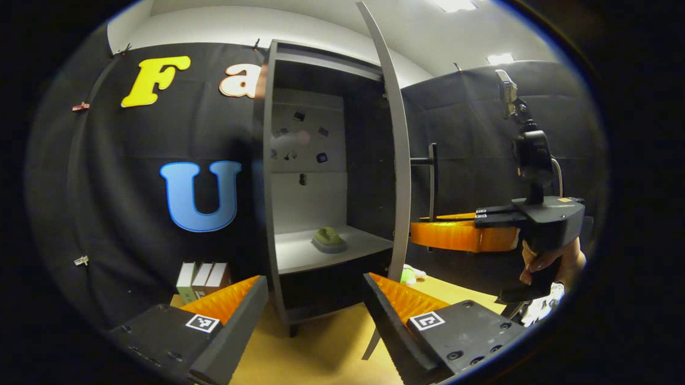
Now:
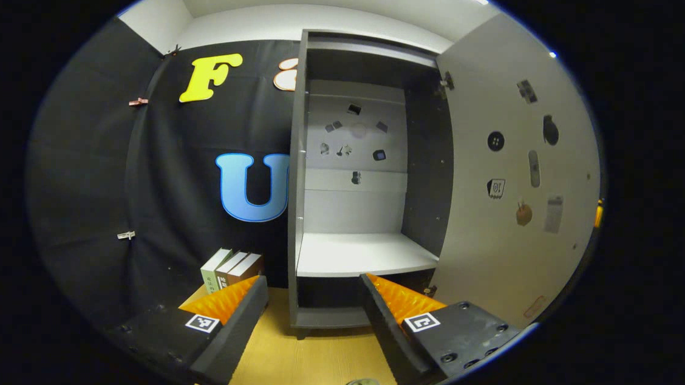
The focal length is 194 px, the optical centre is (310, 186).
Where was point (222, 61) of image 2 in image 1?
[169, 63]
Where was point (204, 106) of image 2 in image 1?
[147, 112]
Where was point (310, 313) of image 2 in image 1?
[291, 309]
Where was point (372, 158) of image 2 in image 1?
[316, 160]
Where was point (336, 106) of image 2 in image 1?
[283, 113]
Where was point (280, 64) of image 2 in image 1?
[227, 69]
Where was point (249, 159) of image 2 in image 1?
[195, 167]
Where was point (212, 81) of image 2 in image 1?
[157, 85]
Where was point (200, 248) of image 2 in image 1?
[156, 266]
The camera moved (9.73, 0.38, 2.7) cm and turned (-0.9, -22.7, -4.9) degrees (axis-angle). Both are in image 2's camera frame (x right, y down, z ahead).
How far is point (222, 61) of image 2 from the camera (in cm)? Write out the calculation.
Match in image 1: (169, 63)
Lens distortion: too large to triangulate
Estimated depth: about 70.9 cm
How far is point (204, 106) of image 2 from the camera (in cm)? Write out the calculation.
Match in image 1: (147, 112)
Lens distortion: too large to triangulate
Estimated depth: about 72.6 cm
